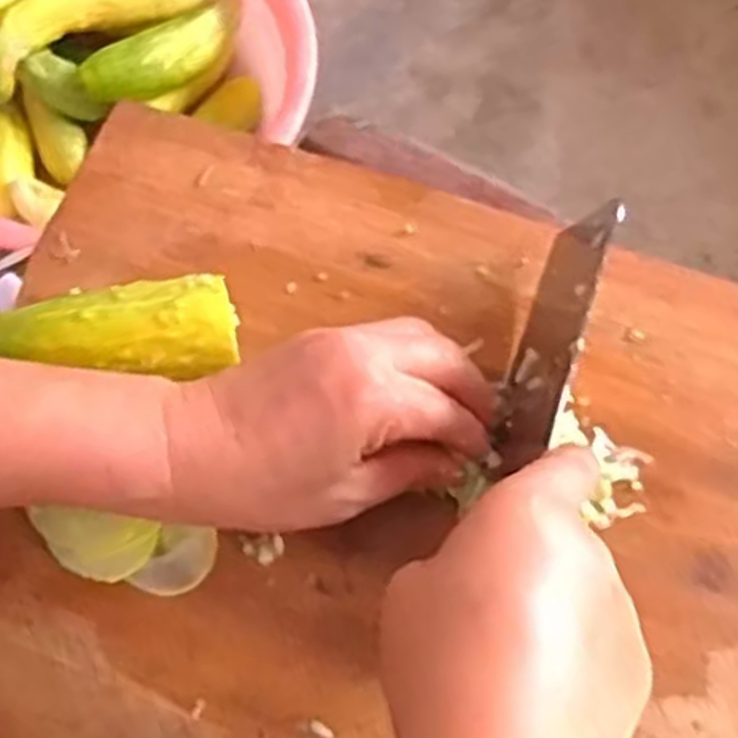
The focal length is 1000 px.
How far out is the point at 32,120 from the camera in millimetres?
867

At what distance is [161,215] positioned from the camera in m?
0.458

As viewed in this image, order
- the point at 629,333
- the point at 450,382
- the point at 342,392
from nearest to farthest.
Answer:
the point at 342,392 → the point at 450,382 → the point at 629,333

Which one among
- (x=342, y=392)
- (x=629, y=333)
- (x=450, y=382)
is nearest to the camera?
(x=342, y=392)

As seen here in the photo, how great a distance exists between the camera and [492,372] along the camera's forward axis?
0.436 metres

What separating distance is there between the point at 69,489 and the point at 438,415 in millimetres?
134

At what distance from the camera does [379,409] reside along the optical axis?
347 millimetres

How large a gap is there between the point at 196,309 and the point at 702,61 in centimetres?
77.4

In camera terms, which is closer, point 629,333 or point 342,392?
point 342,392

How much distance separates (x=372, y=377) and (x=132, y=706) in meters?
0.157

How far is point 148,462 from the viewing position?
1.115 ft

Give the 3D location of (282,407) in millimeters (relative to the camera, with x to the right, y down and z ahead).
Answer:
(-31, 13, 346)

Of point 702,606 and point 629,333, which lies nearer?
point 702,606

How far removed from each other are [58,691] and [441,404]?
183 mm

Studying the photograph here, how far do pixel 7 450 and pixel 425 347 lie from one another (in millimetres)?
155

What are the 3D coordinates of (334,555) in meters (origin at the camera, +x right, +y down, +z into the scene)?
(-0.015, 0.075, 0.404)

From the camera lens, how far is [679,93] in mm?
986

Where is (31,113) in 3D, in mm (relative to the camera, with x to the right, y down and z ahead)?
(-303, -228, 865)

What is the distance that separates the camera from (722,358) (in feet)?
1.452

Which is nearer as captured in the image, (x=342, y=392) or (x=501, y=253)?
(x=342, y=392)

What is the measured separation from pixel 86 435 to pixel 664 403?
241 mm

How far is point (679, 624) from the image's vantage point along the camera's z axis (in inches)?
15.70

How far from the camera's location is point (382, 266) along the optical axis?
454 mm
